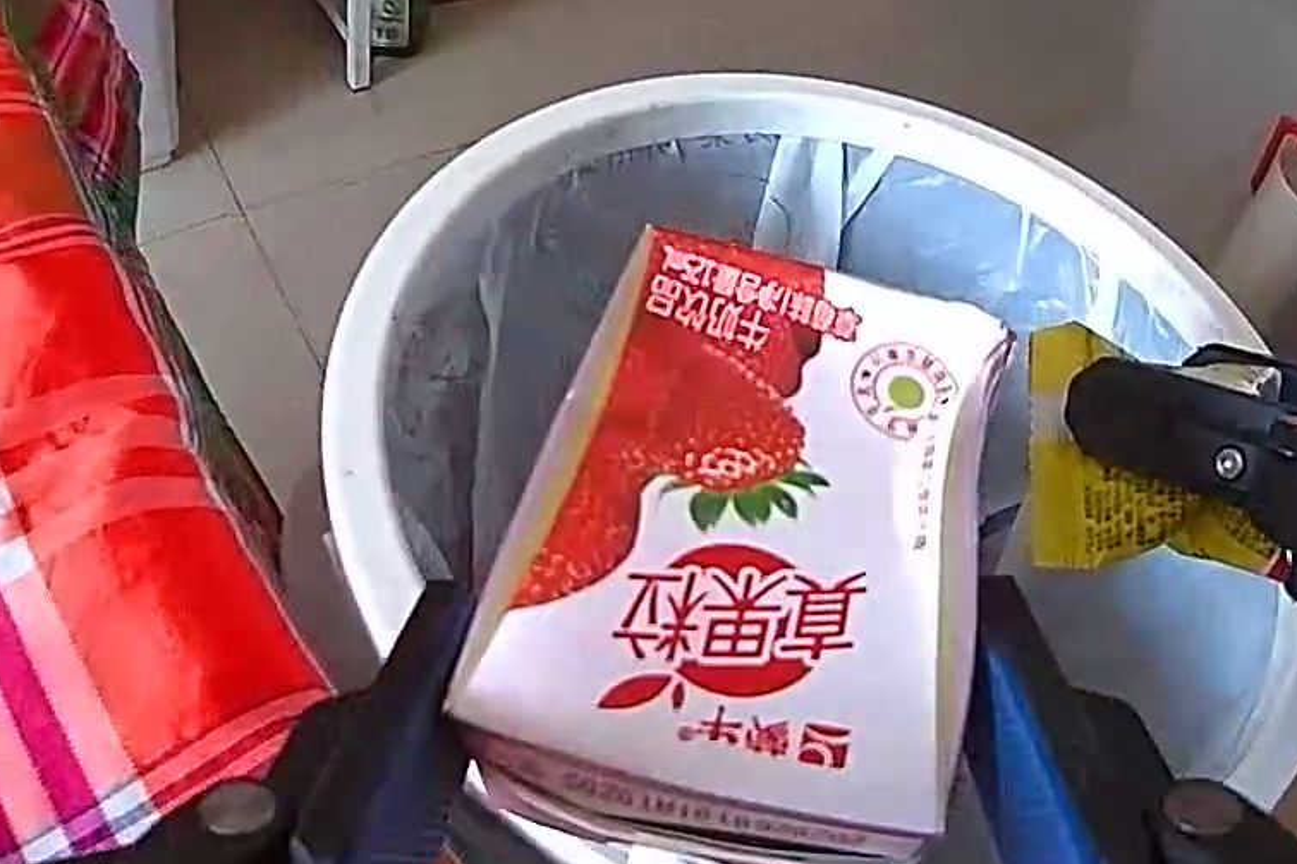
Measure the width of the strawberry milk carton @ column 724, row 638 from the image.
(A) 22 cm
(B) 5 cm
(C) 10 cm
B
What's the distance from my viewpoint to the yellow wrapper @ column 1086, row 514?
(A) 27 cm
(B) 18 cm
B
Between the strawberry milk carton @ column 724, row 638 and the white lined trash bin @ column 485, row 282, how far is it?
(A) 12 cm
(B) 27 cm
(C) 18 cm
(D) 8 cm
C
